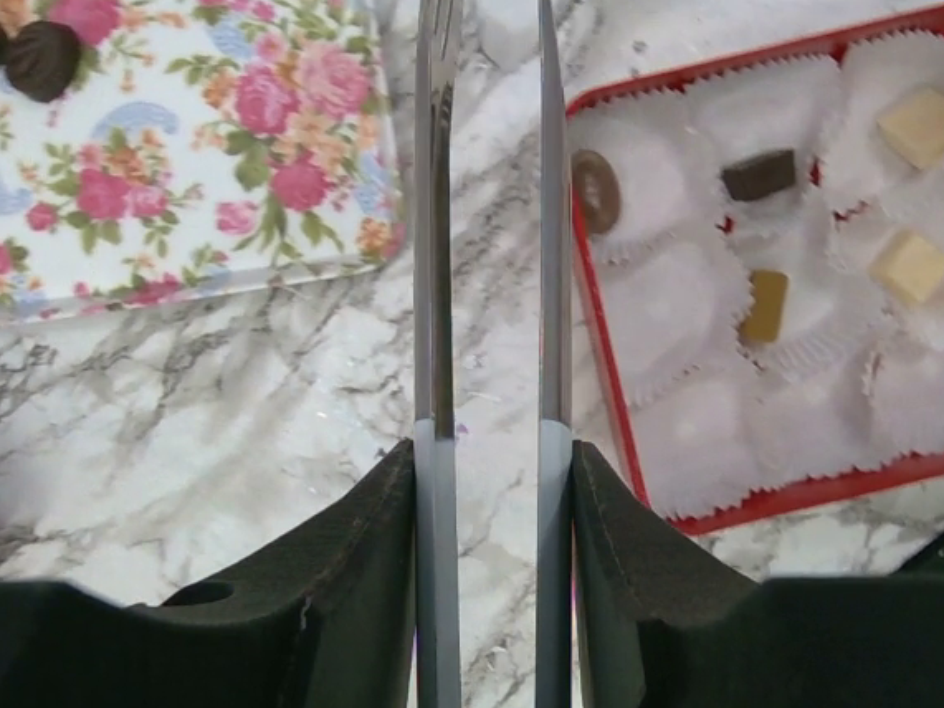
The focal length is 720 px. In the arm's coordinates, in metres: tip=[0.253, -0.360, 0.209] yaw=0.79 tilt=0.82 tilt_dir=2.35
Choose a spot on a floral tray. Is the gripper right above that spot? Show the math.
Floral tray: at (197, 182)
Going straight down, the gripper lands at: (507, 383)
Offset right in the image ≈ -0.142 m
Offset up in the image ≈ 0.094 m
Image right, in the arm's axes = (cos(yaw), sin(yaw)) = (cos(0.79), sin(0.79)) = (0.704, 0.710)
Image up, in the arm's axes = (-sin(yaw), cos(yaw)) = (-0.710, 0.704)
Move = offset right × image right + offset up × image up = -0.142 × (0.704, 0.710) + 0.094 × (-0.710, 0.704) = (-0.167, -0.035) m
Target = tip + move = (0.253, -0.360) + (-0.167, -0.035) = (0.086, -0.395) m
Distance to move = √((-0.167)² + (-0.035)²) = 0.171 m
Lined up (within 0.02 m)? 0.171 ≥ 0.02, so no
